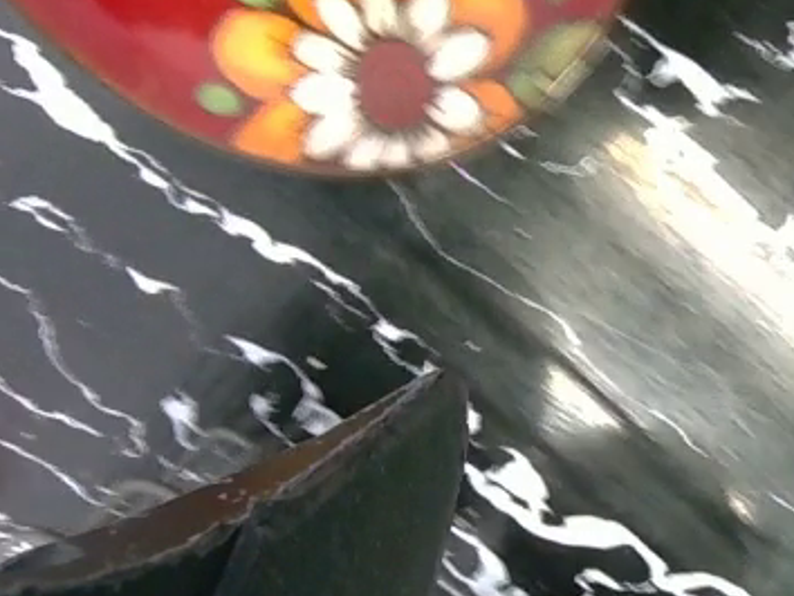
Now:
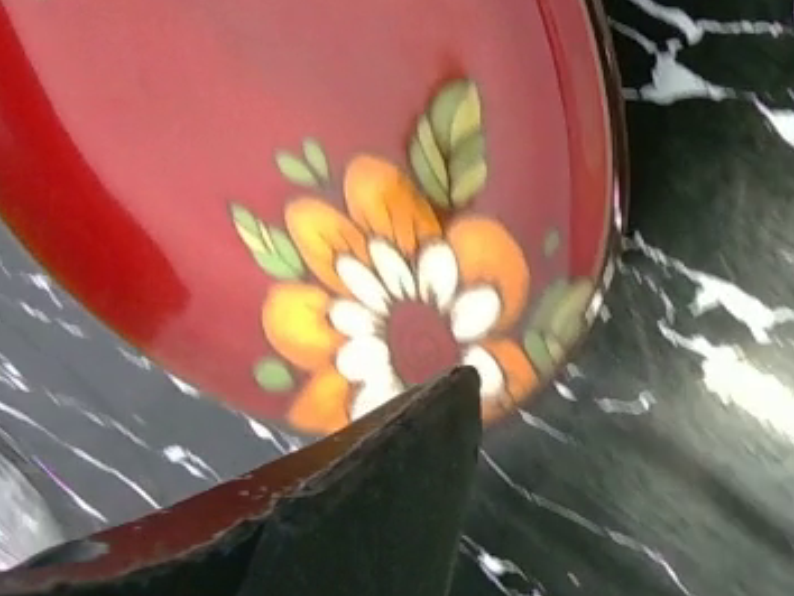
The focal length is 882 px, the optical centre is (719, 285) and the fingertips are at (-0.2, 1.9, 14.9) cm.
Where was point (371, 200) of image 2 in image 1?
out of view
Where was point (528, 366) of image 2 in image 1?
[511, 102]
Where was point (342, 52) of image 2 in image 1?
out of view
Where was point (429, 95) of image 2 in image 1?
out of view
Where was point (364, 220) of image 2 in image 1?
out of view
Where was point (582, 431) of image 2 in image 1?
[516, 192]
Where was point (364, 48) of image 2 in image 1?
out of view
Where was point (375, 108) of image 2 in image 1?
out of view
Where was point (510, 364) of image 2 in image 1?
[490, 101]
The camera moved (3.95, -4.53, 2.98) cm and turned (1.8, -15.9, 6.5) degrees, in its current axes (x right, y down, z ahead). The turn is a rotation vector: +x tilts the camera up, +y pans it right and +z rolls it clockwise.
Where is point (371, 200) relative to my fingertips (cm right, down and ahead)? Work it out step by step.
Match in image 1: out of view, so can't triangulate
Depth ~ 16.6 cm
Right of the camera = (x - centre x) * depth / focal length = (371 - 719) * 16.6 / 882 = -6.5 cm
Down from the camera = (y - centre y) * depth / focal length = (200 - 285) * 16.6 / 882 = -1.6 cm
From the fingertips = (right, down, depth) - fingertips = (-6.5, -1.6, 16.6) - (-0.2, 1.9, 14.9) = (-6.3, -3.5, 1.7) cm
Is that point where the fingertips would close? no
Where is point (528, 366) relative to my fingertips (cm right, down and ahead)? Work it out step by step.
Match in image 1: (511, 102)
Lens distortion: small
Corrected for the turn = (511, 102) rotated by (-1.8, 15.9, -6.5) degrees = (742, 146)
Shift in y = 146 - 366 = -220 px
Pixels from centre = 146 - 285 = -139 px
Depth = (focal length * move down - pixels from centre * move ahead) / shift = (882 * (-4.53) - (-139) * 2.98) / (-220) = (-3995.46 - (-414.22)) / (-220) = -3581.24 / (-220) = 16.3 cm
Right of the camera = (x - centre x) * depth / focal length = (528 - 719) * 16.3 / 882 = -3.5 cm
Down from the camera = (y - centre y) * depth / focal length = (366 - 285) * 16.3 / 882 = 1.5 cm
From the fingertips = (right, down, depth) - fingertips = (-3.5, 1.5, 16.3) - (-0.2, 1.9, 14.9) = (-3.3, -0.4, 1.4) cm
Is that point where the fingertips would close? maybe
